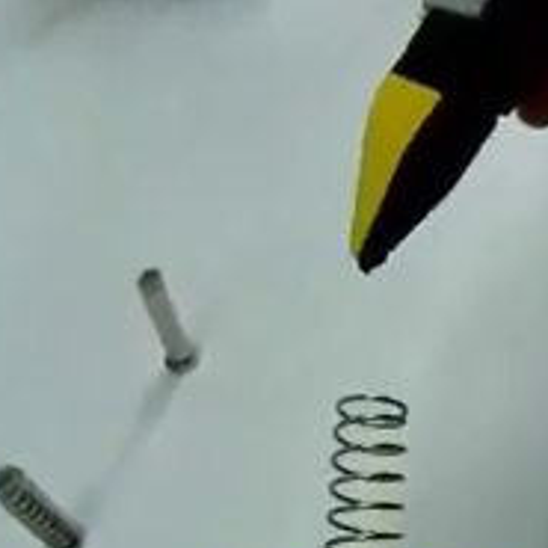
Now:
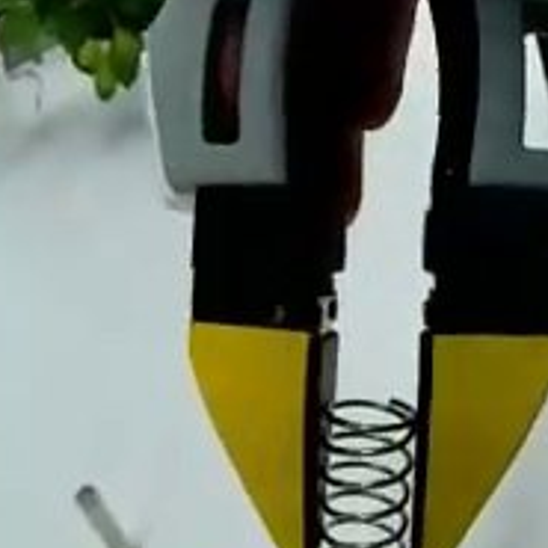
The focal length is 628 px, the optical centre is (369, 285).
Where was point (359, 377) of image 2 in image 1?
hidden
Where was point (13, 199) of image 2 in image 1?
[80, 40]
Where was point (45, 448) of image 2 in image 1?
[106, 255]
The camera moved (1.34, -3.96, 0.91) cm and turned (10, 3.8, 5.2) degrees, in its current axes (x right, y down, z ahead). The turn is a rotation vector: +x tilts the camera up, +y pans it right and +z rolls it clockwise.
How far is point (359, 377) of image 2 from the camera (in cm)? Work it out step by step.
Same point in image 1: hidden, so can't triangulate
Depth by eye ~ 37.3 cm
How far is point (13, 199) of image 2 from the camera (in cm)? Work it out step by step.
Same point in image 1: (80, 40)
Lens distortion: too large to triangulate
Depth by eye ~ 63.9 cm
